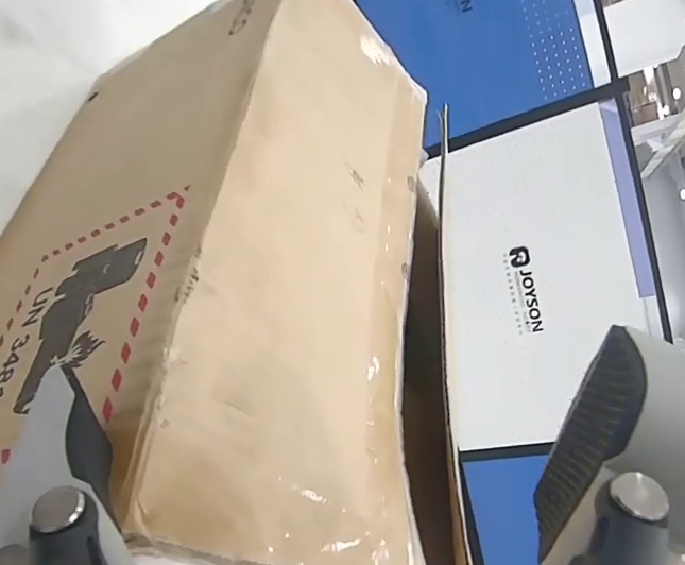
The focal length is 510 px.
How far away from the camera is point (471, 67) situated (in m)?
2.40

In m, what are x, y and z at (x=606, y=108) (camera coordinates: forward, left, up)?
(2.186, -1.095, 0.710)

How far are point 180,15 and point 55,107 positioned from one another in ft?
0.63

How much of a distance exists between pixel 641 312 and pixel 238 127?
92.17 inches

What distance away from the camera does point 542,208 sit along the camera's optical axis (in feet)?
7.57

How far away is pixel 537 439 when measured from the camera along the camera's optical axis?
2356mm

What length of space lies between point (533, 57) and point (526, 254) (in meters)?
0.87

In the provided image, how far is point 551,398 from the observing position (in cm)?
232.5

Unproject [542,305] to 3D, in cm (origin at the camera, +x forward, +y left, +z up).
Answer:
(232.6, -87.4, -13.9)

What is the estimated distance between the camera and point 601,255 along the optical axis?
2.22 m

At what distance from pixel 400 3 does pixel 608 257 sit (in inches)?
60.10

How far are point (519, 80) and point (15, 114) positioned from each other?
235.7 centimetres

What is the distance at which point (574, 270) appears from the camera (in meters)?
2.26

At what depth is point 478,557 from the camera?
2508 mm

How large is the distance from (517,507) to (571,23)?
2208 millimetres

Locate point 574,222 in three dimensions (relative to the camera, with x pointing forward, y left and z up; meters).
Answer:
(2.256, -0.985, 0.231)

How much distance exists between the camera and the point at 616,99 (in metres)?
2.17

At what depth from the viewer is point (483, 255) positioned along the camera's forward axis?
7.966 ft
